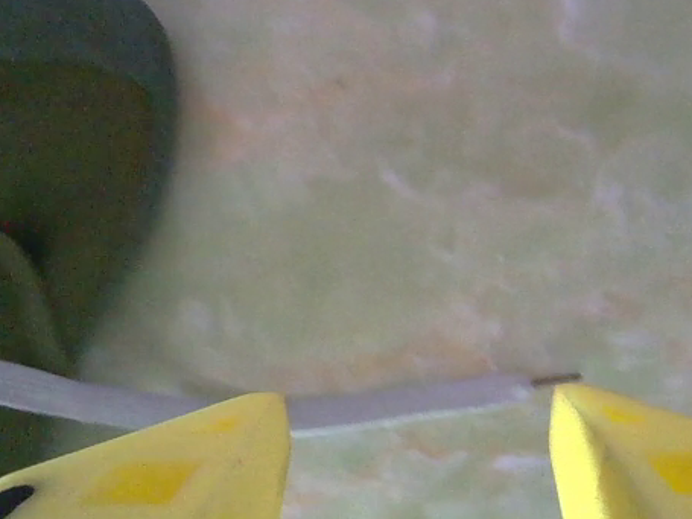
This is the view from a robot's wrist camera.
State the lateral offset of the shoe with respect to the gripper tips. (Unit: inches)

4.5 inches to the left

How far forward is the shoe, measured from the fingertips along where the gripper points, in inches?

roughly 4.4 inches

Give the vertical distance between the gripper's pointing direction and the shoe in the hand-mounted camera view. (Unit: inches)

0.8 inches up

